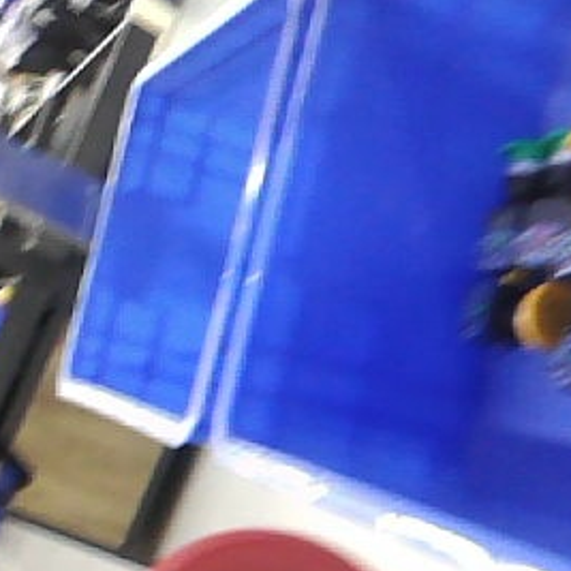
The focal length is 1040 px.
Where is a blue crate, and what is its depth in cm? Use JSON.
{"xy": [463, 39], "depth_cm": 63.4}
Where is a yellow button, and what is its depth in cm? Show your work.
Position in the image: (548, 313)
Edge pixels: (547, 283), (547, 349)
Size in the image = 349 - 283 = 66 px
Physical size ≈ 3.6 cm
Depth = focal length · physical size / size in the image = 1040 · 3.6 / 66 = 56.7 cm
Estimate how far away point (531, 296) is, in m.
0.573
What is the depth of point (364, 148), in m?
0.617
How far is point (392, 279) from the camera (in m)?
0.629
